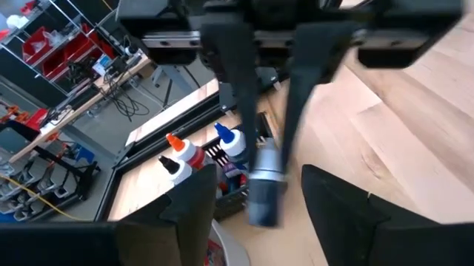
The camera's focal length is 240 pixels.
Prompt: How far is the small bottle at 180,170 in front of your fingers, counting only the gripper's forward direction?
A) 633 millimetres
B) 309 millimetres
C) 151 millimetres
D) 74 millimetres
Response: C) 151 millimetres

Prompt: How far sideways must you move the gripper to be aligned with the small bottle at 180,170?
A) left by 79 millimetres
B) right by 79 millimetres
Response: A) left by 79 millimetres

